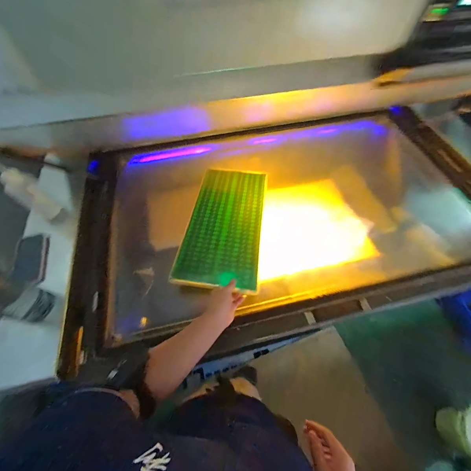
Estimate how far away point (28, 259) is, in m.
0.63
